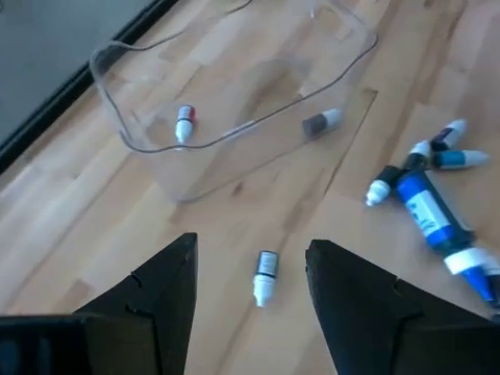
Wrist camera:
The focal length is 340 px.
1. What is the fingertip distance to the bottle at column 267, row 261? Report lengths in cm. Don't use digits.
Twenty centimetres.
